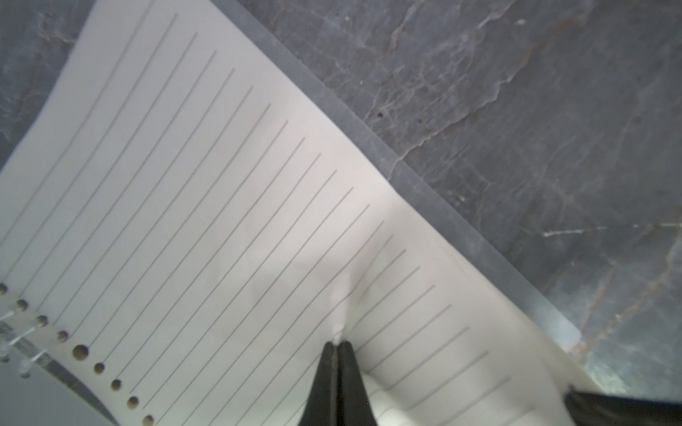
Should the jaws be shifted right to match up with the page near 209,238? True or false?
False.
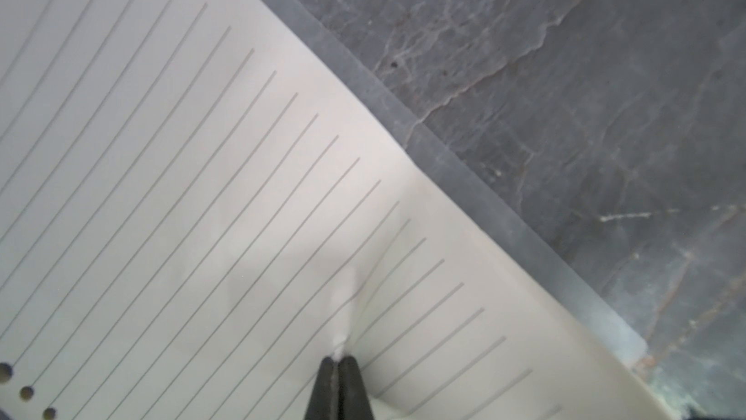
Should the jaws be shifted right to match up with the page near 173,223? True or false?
False.
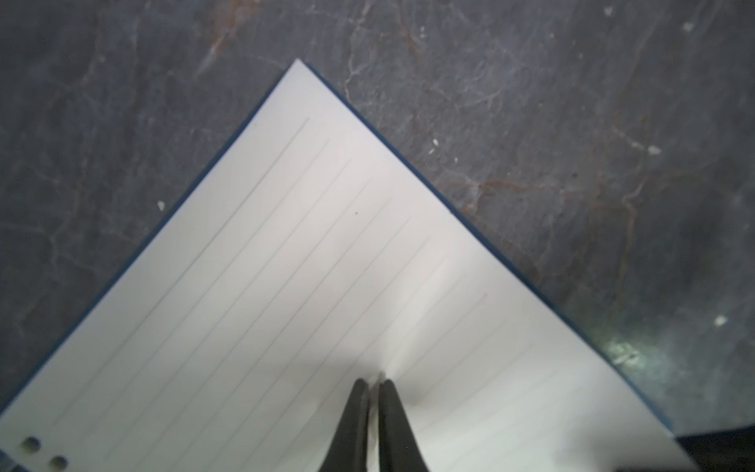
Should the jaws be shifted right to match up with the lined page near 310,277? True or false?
False.
